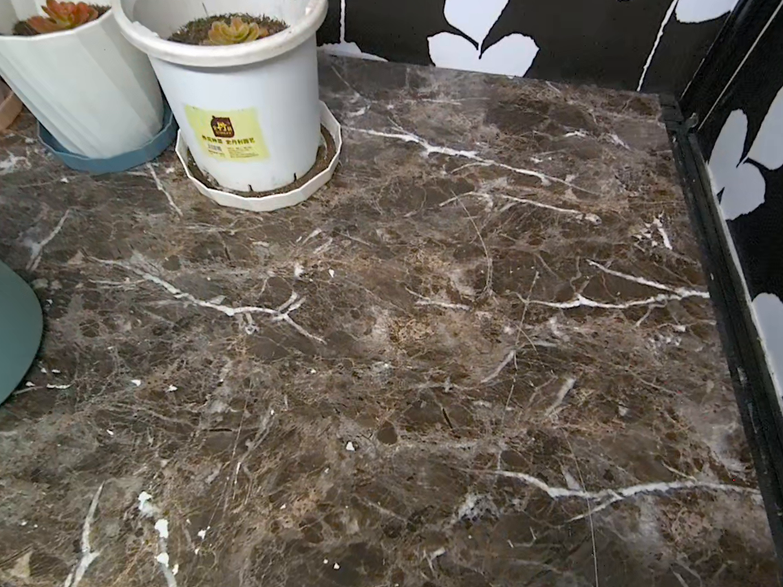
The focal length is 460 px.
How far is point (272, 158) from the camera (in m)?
0.437
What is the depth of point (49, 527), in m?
0.315
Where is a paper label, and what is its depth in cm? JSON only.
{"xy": [230, 135], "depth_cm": 40.6}
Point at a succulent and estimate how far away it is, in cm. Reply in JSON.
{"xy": [239, 26], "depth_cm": 40.2}
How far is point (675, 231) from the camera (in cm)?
48.2
